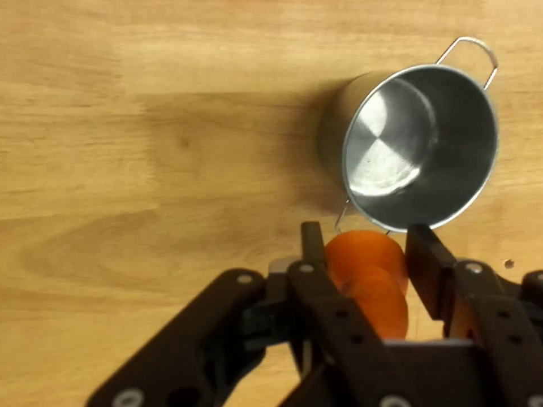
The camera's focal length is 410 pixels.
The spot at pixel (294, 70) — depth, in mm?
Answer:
~272 millimeters.
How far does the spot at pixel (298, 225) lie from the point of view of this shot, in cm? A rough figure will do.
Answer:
~30 centimeters.
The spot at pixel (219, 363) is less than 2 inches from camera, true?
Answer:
No.
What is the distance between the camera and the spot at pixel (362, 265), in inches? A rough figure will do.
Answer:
~6 inches.
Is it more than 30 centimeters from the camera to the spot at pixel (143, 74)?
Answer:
No.
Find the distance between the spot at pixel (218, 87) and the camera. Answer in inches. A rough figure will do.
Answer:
~11 inches.
